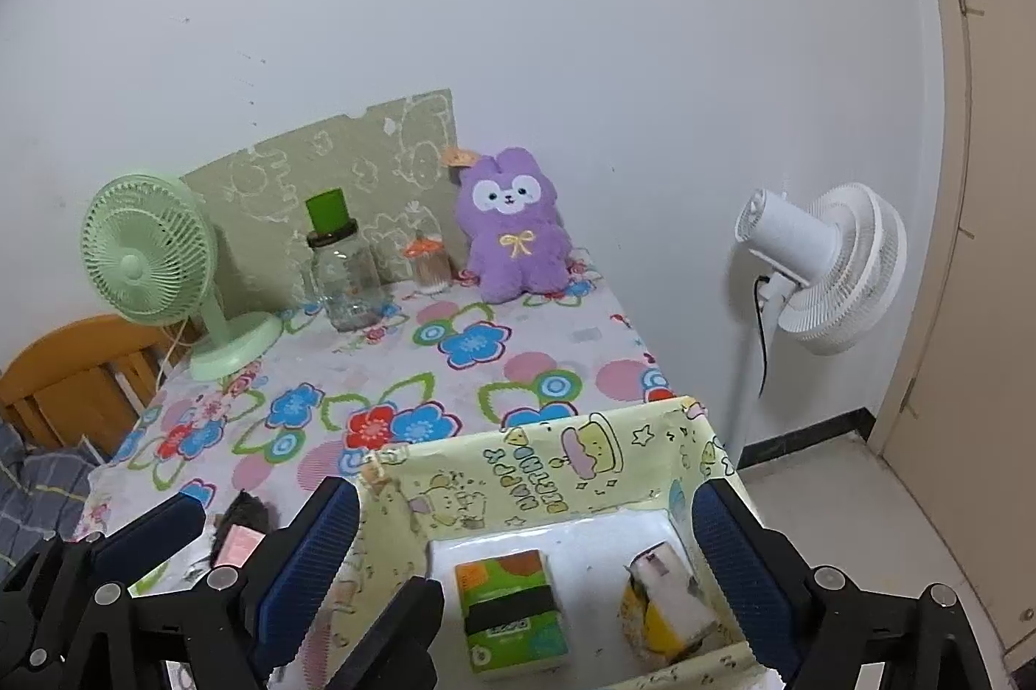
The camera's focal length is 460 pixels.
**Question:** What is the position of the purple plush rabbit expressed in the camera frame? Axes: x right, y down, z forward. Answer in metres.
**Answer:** -0.024, -0.191, 0.566

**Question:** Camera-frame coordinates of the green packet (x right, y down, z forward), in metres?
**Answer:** -0.006, 0.145, 0.213

